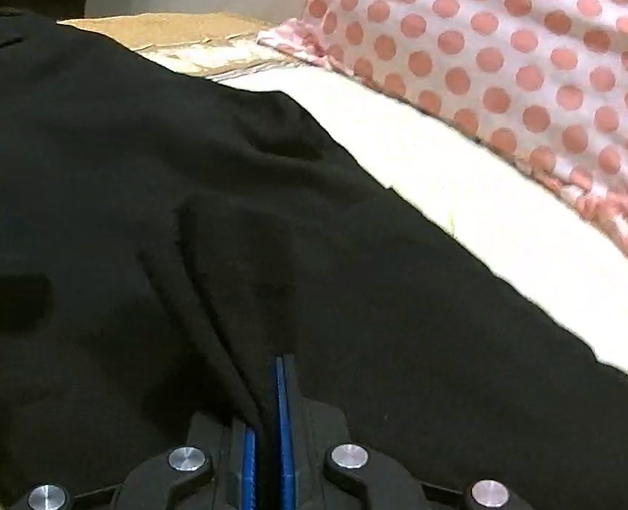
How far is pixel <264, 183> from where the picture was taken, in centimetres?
21.9 cm, roughly.
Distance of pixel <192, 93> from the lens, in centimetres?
Close to 27.5 cm.
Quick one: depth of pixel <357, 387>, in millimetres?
Somewhere near 153 mm.
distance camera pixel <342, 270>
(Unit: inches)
7.6 in.
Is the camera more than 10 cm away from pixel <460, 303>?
yes
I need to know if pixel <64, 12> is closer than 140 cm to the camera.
yes
